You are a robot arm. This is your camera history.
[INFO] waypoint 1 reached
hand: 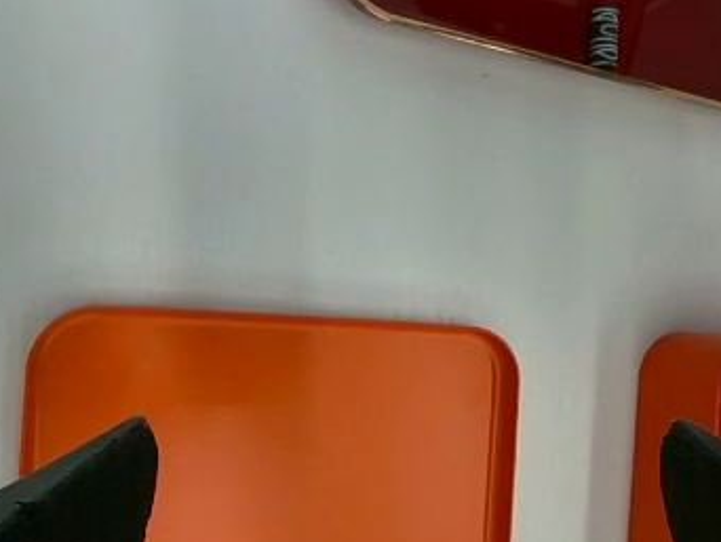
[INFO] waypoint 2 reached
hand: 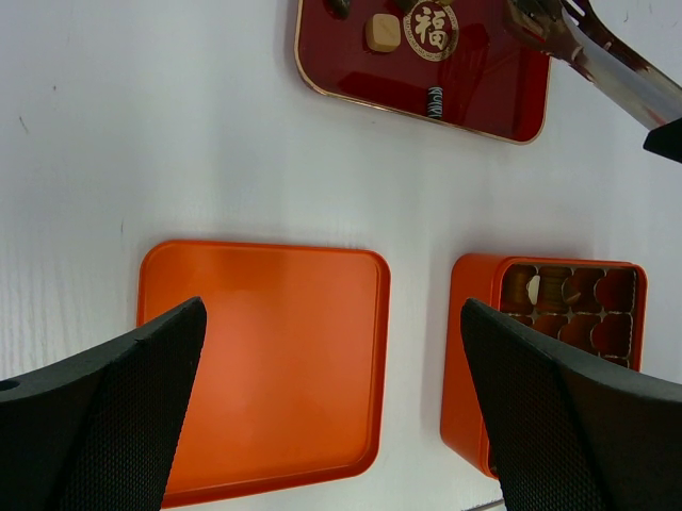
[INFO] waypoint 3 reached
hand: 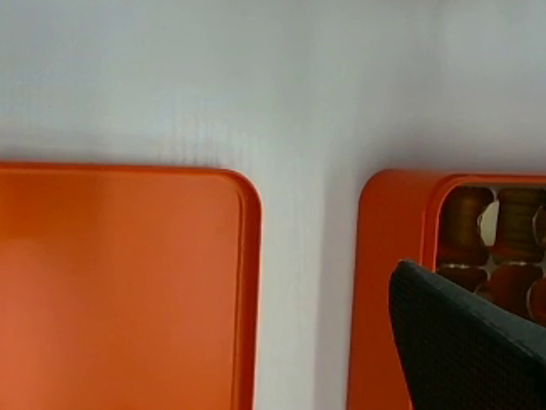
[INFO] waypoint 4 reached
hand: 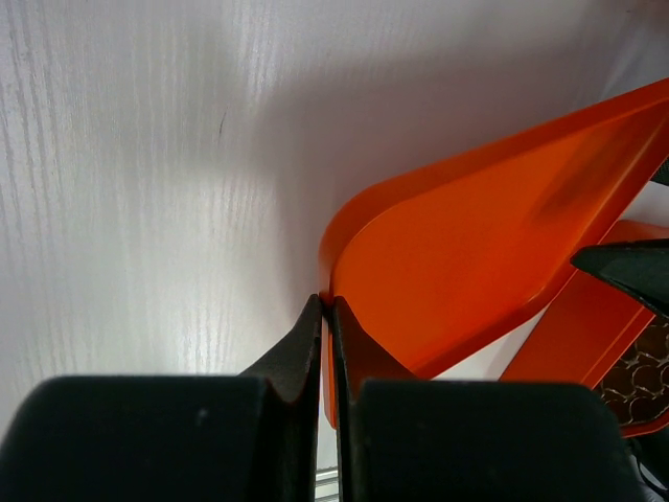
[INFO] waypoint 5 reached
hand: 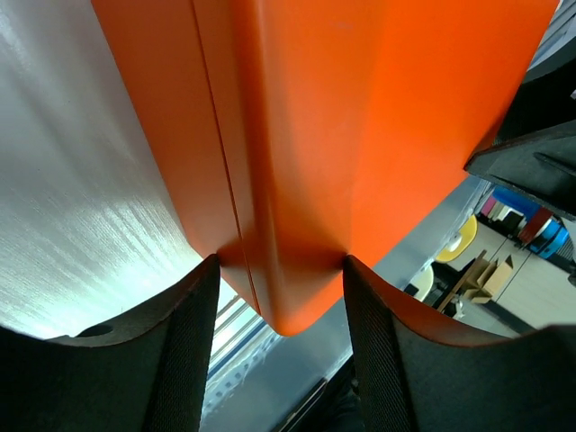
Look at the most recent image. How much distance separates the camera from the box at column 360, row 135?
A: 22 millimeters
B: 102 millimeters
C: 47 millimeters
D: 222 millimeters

B

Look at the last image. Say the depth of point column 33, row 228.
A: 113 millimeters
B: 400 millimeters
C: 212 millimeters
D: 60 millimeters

A

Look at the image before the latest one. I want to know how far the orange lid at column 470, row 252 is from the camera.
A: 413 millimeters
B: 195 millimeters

B

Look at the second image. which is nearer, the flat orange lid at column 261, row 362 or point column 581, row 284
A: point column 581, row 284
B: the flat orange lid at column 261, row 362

B

